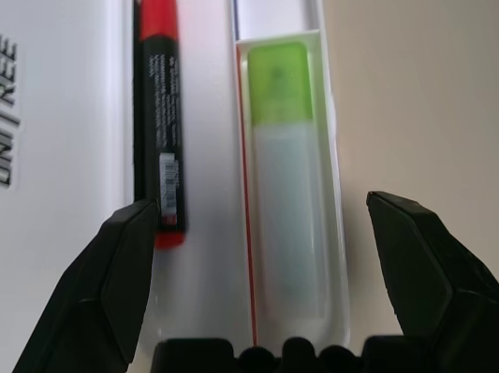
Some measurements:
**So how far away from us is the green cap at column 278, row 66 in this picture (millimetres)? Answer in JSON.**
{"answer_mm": 155}

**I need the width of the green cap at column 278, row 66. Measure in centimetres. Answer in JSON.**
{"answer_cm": 2.5}

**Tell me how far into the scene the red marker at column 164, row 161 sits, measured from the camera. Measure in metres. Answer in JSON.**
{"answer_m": 0.154}

